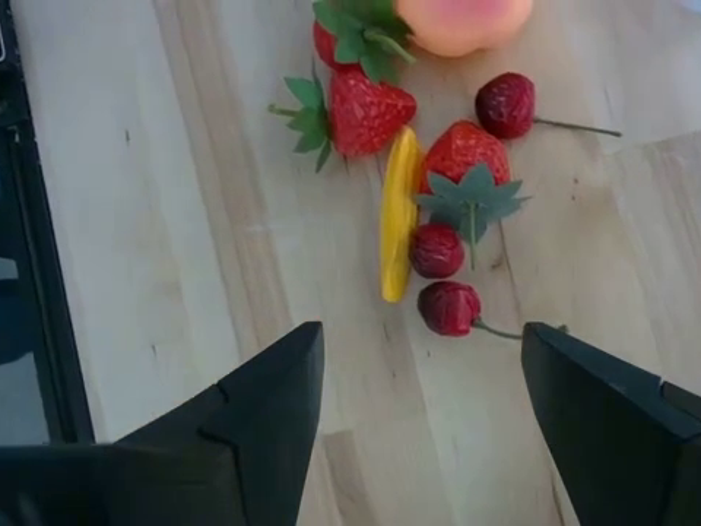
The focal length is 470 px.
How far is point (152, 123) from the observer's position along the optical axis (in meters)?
0.211

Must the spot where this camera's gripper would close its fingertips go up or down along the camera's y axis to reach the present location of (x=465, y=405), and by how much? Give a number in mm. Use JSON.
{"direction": "down", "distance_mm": 37}

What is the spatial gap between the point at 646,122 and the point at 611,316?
7.5 cm

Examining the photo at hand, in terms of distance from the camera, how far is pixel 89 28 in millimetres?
219

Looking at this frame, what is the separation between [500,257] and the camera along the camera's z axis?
181mm

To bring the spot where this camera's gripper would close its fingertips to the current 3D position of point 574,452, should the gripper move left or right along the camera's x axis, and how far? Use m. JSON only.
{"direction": "right", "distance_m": 0.020}

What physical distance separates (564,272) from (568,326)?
0.021 m

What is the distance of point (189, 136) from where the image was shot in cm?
20.8

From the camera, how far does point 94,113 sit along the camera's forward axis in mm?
217

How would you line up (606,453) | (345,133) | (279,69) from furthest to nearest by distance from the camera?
(279,69), (345,133), (606,453)

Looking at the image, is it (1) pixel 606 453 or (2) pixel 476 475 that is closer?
(1) pixel 606 453

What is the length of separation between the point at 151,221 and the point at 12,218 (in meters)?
0.065

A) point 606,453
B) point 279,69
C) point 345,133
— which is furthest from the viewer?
point 279,69

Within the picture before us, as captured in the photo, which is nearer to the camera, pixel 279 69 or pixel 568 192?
pixel 568 192

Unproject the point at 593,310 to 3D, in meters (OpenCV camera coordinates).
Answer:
(0.092, 0.018, 0.173)

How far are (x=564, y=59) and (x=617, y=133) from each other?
0.036m

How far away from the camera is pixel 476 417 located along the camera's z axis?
7.10 inches

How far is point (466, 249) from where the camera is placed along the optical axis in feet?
0.606

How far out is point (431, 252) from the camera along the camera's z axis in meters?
0.168

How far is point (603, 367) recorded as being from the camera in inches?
3.07

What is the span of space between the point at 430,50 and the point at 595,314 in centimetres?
11.7

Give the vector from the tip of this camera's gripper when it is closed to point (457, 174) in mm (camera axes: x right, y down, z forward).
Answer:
(16, -48, 49)

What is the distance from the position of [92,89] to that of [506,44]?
178 mm

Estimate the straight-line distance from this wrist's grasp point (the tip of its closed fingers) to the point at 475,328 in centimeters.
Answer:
7.6

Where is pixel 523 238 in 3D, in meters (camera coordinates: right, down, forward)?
(0.067, -0.009, 0.179)

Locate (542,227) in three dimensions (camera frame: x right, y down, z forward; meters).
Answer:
(0.074, -0.014, 0.178)
